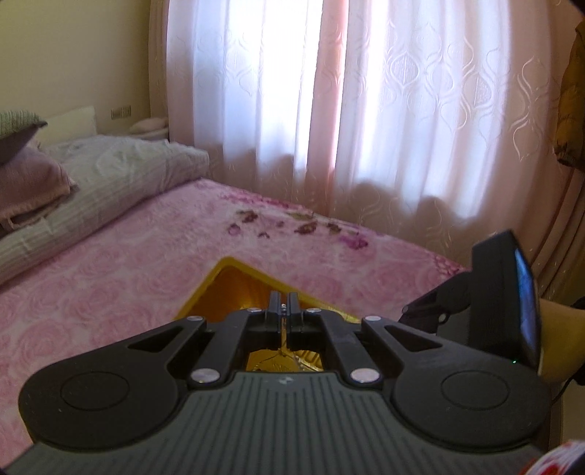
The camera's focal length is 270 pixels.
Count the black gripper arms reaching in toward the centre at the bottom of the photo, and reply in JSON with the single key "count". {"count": 2}
Along the viewing direction, how far away is the surface at <124, 209>? Measure in metres. Number only. 0.644
closest to cam between the surface at <328, 159> and the tray at <233, 281>? tray at <233, 281>
Looking at this photo, what's the depth of the surface at <434, 64>? Measure in metres. Number only. 0.788
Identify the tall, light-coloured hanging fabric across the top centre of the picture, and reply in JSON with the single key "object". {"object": "curtains"}
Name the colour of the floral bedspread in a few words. Pale pink
